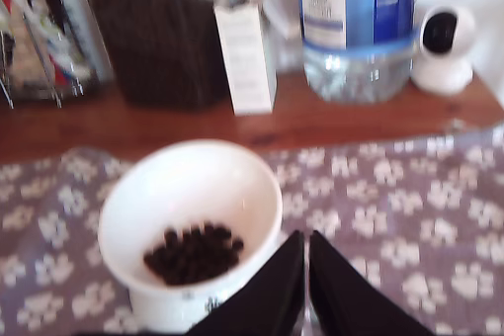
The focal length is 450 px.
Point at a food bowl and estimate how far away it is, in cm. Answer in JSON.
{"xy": [248, 193], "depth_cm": 35.3}
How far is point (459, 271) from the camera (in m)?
0.345
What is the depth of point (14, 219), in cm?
44.2
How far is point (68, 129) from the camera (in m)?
0.605
